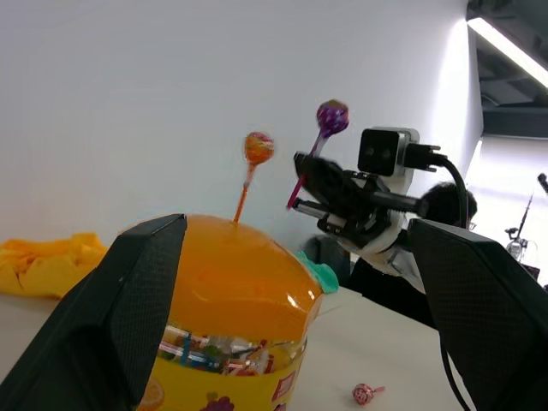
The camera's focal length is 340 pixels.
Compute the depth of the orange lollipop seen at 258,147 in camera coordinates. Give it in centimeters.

24.4 cm

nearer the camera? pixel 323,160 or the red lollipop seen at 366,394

pixel 323,160

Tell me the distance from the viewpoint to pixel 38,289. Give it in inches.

17.9 in

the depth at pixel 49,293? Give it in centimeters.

45.5 cm

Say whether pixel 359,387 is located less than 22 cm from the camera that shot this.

no

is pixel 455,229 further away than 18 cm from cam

no

